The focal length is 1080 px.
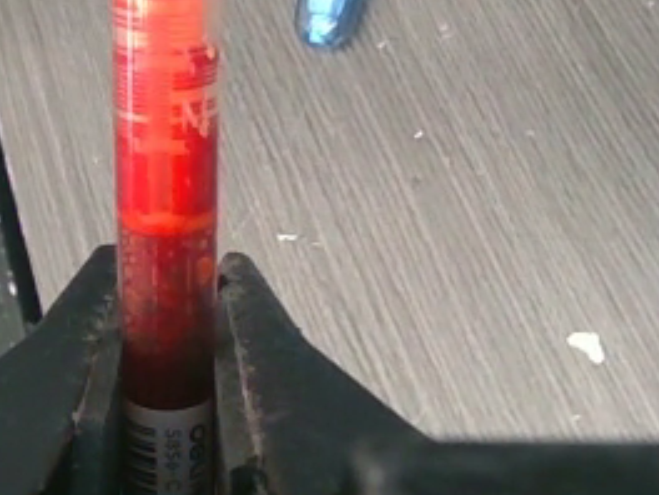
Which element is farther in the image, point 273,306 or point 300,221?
point 300,221

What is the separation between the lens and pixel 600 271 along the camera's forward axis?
1.016 ft

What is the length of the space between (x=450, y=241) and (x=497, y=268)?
0.017 metres

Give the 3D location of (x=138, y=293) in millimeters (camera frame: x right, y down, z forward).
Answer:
(-18, 4, 101)

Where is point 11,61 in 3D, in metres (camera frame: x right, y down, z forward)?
(-0.139, -0.081, 0.455)

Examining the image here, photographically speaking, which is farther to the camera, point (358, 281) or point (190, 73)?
point (358, 281)

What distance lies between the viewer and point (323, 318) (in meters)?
0.354

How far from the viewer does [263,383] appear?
0.315 feet

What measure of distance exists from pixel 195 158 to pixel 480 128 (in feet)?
0.805

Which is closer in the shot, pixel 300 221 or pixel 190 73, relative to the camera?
pixel 190 73

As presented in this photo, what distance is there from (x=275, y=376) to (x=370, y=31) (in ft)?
0.900

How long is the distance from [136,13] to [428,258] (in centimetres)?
25.2

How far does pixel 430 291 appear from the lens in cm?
33.6

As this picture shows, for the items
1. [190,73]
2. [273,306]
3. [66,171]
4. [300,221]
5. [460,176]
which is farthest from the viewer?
[66,171]

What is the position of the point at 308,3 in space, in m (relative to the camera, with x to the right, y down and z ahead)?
(-0.007, -0.082, 0.359)

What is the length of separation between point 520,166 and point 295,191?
0.079m

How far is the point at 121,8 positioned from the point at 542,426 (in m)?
0.244

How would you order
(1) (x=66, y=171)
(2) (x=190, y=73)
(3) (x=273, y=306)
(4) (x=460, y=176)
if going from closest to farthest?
(2) (x=190, y=73) → (3) (x=273, y=306) → (4) (x=460, y=176) → (1) (x=66, y=171)

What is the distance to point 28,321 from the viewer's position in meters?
0.430

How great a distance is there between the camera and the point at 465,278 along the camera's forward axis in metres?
0.330

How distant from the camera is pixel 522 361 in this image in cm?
31.8

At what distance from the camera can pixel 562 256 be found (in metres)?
0.316

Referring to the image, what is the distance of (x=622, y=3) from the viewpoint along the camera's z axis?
31.5cm
